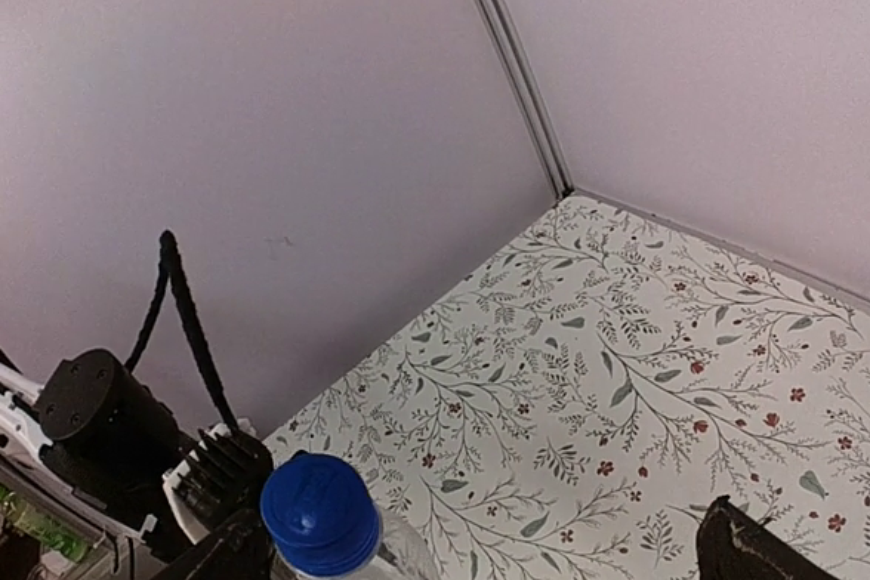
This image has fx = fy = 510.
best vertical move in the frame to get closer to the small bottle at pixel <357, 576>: down
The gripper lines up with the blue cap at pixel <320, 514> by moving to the left.
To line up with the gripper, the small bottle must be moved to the right in this image.
